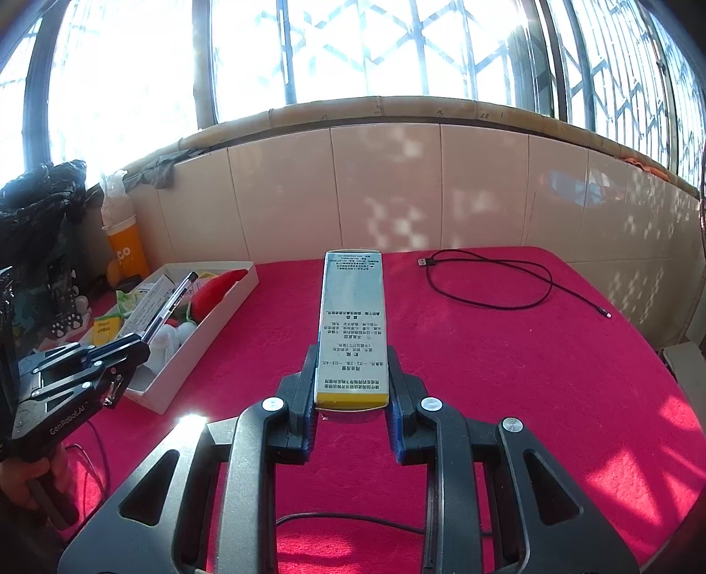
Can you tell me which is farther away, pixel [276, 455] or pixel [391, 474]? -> pixel [391, 474]
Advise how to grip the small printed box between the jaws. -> Gently, to avoid crushing it
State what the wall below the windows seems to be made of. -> The wall seems to be covered in glossy ceramic tiles.
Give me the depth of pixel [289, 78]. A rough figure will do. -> 49 cm
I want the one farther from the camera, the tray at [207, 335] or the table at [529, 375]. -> the tray
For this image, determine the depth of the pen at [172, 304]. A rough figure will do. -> 19 cm
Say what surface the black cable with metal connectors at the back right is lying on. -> The red-covered table
